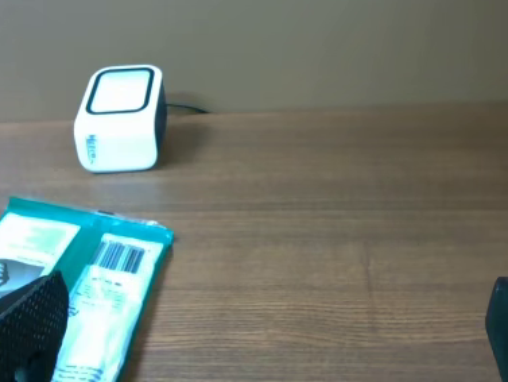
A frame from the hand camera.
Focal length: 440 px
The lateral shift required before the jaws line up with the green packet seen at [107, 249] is 13.5 cm to the left.
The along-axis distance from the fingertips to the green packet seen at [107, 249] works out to 20.3 cm.
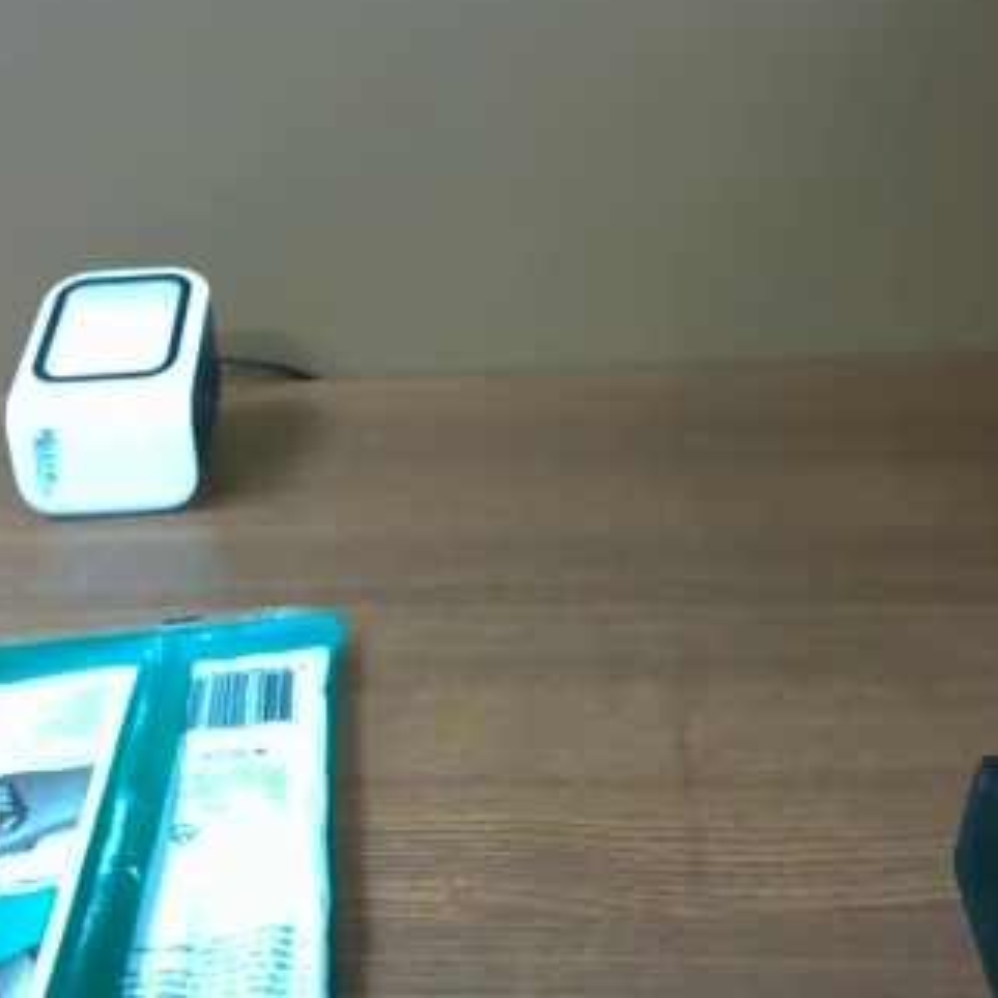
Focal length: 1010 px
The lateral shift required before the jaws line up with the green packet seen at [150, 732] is 10.8 cm to the left.
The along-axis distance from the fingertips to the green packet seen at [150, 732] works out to 18.9 cm.
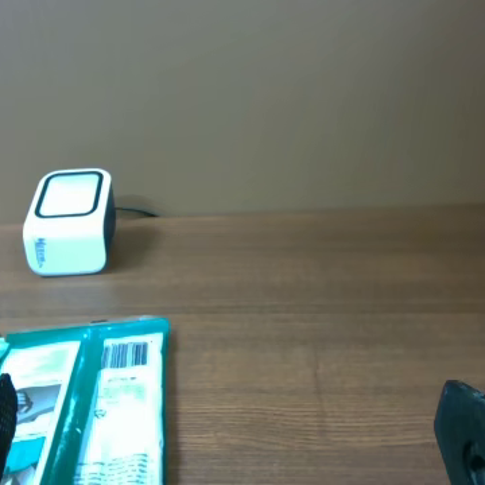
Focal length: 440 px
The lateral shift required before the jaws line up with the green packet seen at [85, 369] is 10.9 cm to the left.
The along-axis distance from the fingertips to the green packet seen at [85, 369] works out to 18.9 cm.
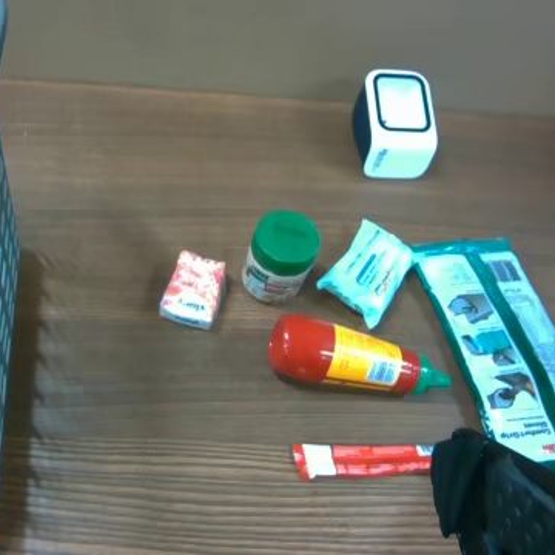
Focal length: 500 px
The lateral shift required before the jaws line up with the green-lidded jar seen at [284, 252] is 7.4 cm to the right.
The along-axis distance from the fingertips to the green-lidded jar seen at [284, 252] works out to 37.5 cm.
